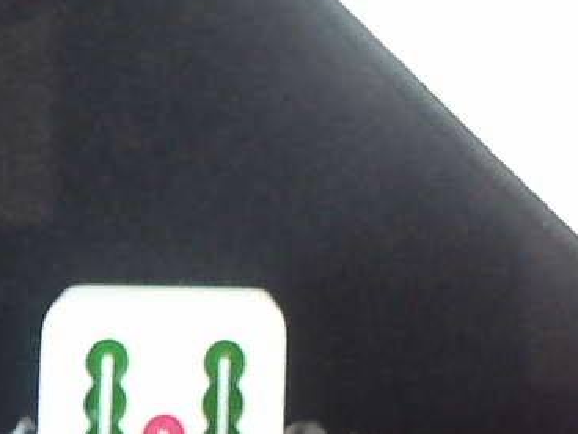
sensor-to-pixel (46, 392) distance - 95 mm
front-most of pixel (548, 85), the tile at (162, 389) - The tile at (162, 389)
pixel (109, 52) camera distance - 111 mm
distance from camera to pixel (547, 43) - 126 mm
